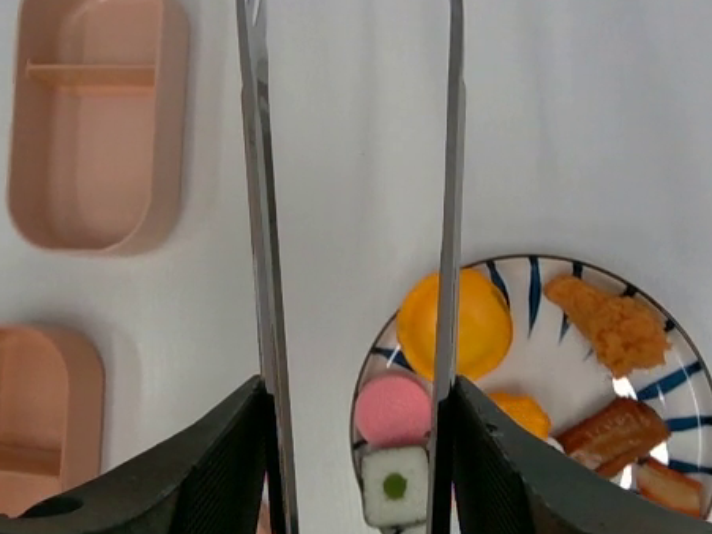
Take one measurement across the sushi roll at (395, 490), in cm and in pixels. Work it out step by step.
Physical span ≈ 4.0 cm
Edges: (394, 448), (397, 524)
Span in the image = √((397 − 394)² + (524 − 448)²) = 76 px
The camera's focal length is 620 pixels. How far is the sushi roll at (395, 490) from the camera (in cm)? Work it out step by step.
Depth = focal length × physical span ÷ span in the image = 620 × 4.0 ÷ 76 = 32.6 cm
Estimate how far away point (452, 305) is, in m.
0.34
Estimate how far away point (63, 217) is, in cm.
41.7
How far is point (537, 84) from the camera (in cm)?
36.9
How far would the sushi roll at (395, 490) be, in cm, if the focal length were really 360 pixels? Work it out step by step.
Depth = focal length × physical span ÷ span in the image = 360 × 4.0 ÷ 76 = 18.9 cm
